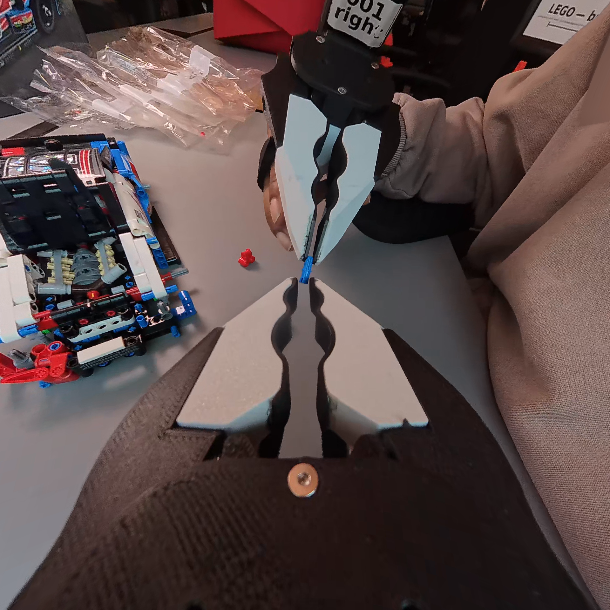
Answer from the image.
(1) distance from camera to the grey tabletop @ (211, 204)? Measure in mm.
Solution: Estimated at 315 millimetres.
(2) distance from camera to the spot at pixel (41, 335)? Measure in mm.
Solution: Estimated at 174 millimetres.
(3) distance from camera to the small blue plastic connector pin @ (307, 269)? Measure in mm.
Solution: Estimated at 145 millimetres.
